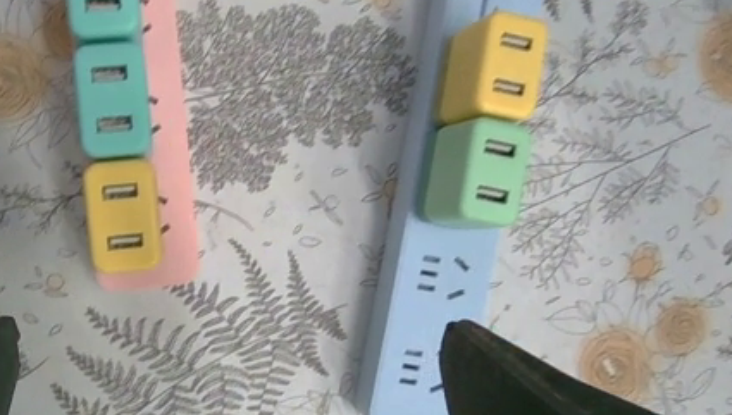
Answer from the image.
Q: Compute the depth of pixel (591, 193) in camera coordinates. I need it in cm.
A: Approximately 39.2 centimeters.
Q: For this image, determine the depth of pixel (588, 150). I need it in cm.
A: Approximately 39.2 centimeters.
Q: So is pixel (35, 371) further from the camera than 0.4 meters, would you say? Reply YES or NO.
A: NO.
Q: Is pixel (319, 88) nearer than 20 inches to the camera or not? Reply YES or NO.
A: YES.
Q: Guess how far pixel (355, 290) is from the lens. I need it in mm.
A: Approximately 353 millimeters.
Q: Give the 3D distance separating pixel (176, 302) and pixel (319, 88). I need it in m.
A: Approximately 0.120 meters.
